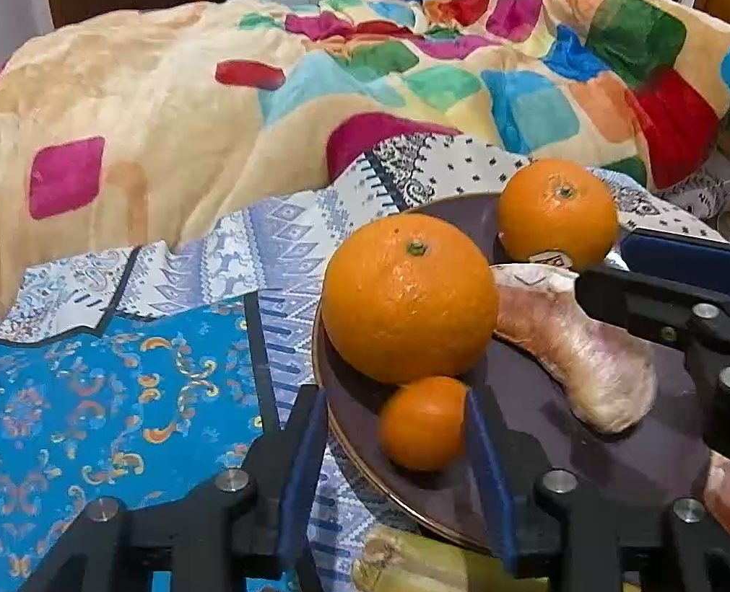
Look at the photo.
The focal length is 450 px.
[request] Please identify which of the spot at (398, 31) and the spot at (728, 166) is nearest the camera.
[reply] the spot at (728, 166)
[request] Distance of the spot at (157, 56) from the lens?
[reply] 51.5 cm
[request] Could you check which is nearer to the camera, the spot at (698, 159) or the spot at (408, 360)?
[reply] the spot at (408, 360)
